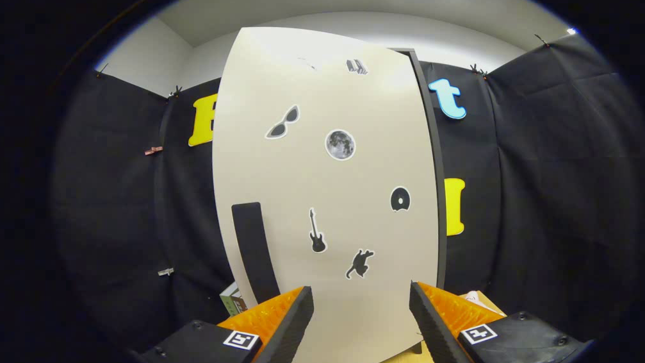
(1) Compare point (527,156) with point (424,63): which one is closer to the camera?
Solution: point (527,156)
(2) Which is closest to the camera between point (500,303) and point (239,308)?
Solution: point (239,308)
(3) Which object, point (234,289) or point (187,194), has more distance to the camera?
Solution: point (187,194)
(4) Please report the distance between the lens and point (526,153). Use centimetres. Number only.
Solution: 62.3
